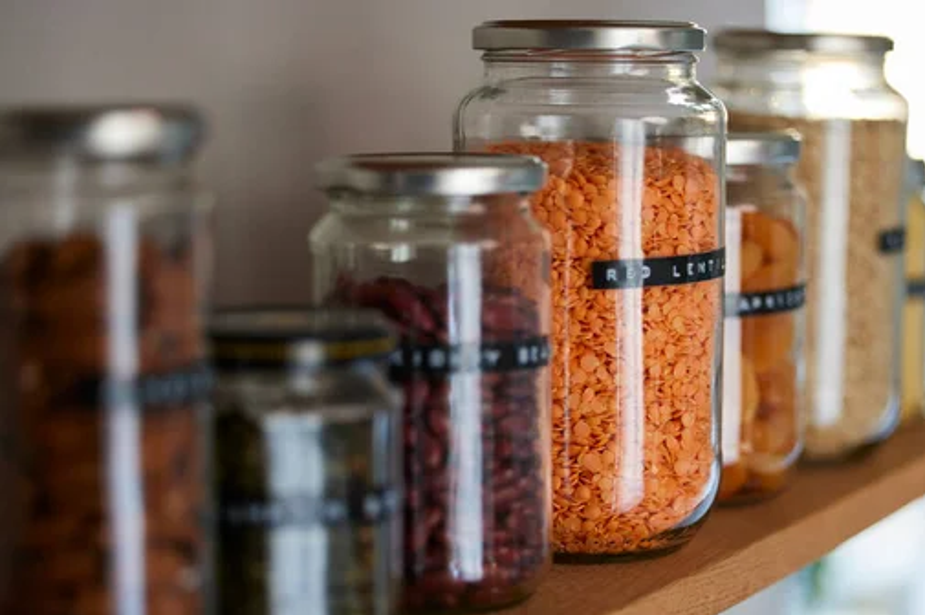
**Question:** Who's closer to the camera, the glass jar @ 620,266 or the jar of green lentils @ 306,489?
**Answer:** The jar of green lentils

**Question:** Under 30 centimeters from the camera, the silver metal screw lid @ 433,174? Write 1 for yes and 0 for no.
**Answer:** 0

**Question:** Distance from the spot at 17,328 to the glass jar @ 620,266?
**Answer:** 26.0 centimeters

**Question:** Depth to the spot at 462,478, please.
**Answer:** 75.7 centimeters

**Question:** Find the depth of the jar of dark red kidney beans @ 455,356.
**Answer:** 75.0 centimeters

